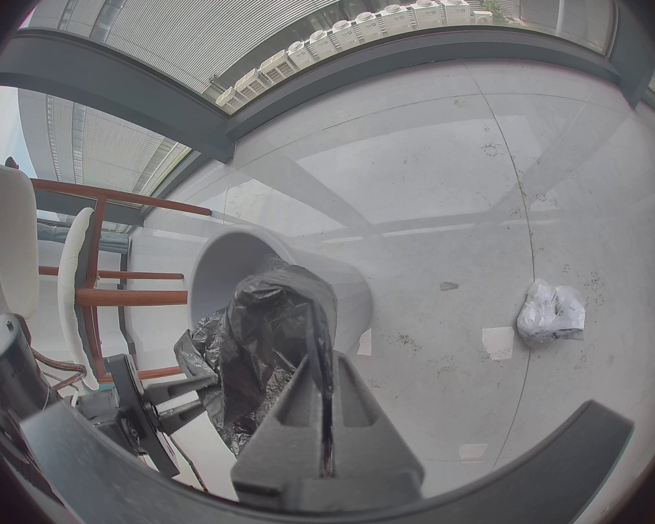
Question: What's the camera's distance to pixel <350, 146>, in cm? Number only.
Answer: 39.4

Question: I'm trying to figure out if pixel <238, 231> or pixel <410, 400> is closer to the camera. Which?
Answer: pixel <238, 231>

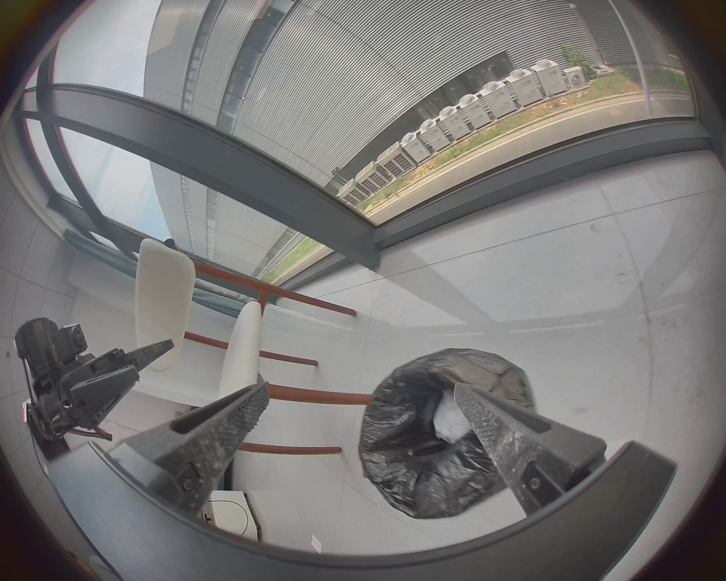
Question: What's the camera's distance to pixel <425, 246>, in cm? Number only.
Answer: 65.3

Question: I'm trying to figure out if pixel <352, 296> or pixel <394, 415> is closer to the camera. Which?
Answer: pixel <394, 415>

